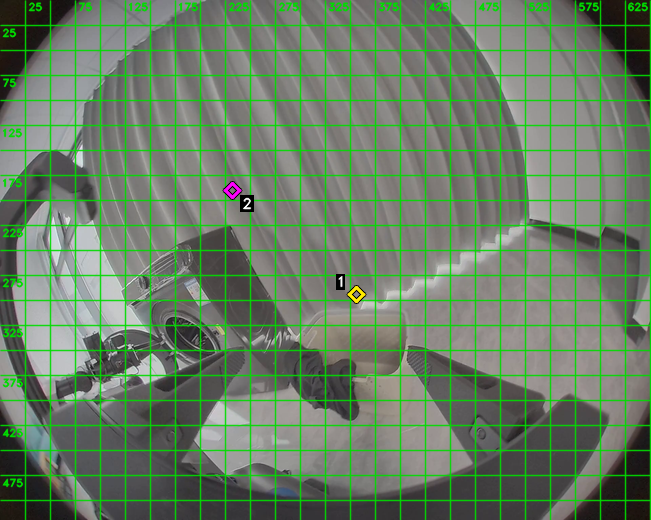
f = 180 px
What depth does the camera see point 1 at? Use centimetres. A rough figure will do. 110 cm
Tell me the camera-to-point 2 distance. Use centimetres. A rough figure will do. 86 cm
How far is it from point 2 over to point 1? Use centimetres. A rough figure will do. 96 cm
